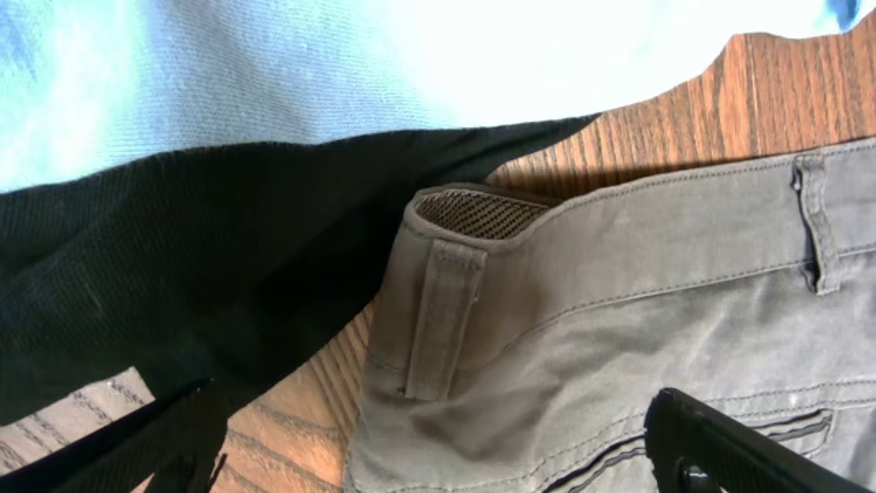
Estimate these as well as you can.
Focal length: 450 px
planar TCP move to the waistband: right: 89 mm, up: 14 mm
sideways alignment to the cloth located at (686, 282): right: 84 mm
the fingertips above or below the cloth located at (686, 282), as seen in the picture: below
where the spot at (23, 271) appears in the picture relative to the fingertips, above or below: above
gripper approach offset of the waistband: 65 mm
